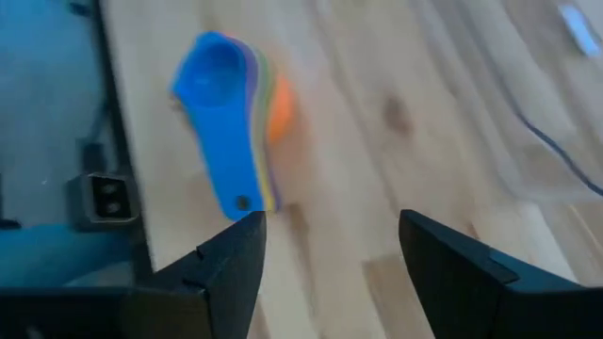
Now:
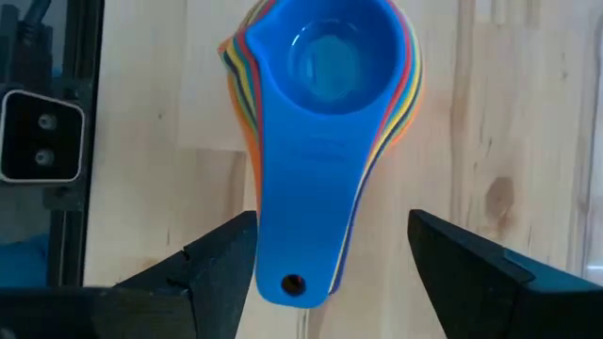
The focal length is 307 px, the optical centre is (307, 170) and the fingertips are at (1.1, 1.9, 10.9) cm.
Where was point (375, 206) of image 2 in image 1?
[310, 148]
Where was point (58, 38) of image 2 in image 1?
[108, 148]
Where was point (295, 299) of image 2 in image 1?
[247, 212]
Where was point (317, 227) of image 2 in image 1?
[238, 162]
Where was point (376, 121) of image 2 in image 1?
[244, 95]
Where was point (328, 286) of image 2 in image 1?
[262, 195]
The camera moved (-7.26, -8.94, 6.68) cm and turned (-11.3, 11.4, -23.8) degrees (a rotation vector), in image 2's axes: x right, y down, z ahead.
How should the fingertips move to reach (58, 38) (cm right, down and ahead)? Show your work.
Match in image 1: (108, 148)
Lens distortion: small
Without the rotation = (108, 148) rotated by (11.3, -11.4, 23.8) degrees = (38, -37)
Disparity in y = -37 − 38 = -75 px
Pixels from centre = -37 − 170 = -207 px
Depth = (focal length × move down − pixels from centre × move ahead) ÷ disparity = (307 × (-8.94) − (-207) × 6.68) ÷ (-75) = (-2744.58 − (-1382.76)) ÷ (-75) = -1361.82 ÷ (-75) = 18.2 cm
Right of the camera ≈ -15.0 cm
Down from the camera ≈ -7.9 cm
From the fingertips = (right, down, depth) − fingertips = (-15.0, -7.9, 18.2) − (1.1, 1.9, 10.9) = (-16.1, -9.8, 7.3) cm
Between the fingers? no
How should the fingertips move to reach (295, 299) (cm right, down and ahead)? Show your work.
Match in image 1: (247, 212)
Lens distortion: small
Without the rotation = (247, 212) rotated by (11.3, -11.4, 23.8) degrees = (182, 111)
Disparity in y = 111 − 299 = -188 px
Pixels from centre = 111 − 170 = -59 px
Depth = (focal length × move down − pixels from centre × move ahead) ÷ disparity = (307 × (-8.94) − (-59) × 6.68) ÷ (-188) = (-2744.58 − (-394.12)) ÷ (-188) = -2350.46 ÷ (-188) = 12.5 cm
Right of the camera = (x − centre x) × depth ÷ focal length = (295 − 307) × 12.5 ÷ 307 = -0.5 cm
Down from the camera = (y − centre y) × depth ÷ focal length = (299 − 170) × 12.5 ÷ 307 = 5.3 cm
From the fingertips = (right, down, depth) − fingertips = (-0.5, 5.3, 12.5) − (1.1, 1.9, 10.9) = (-1.6, 3.4, 1.6) cm
Between the fingers? no
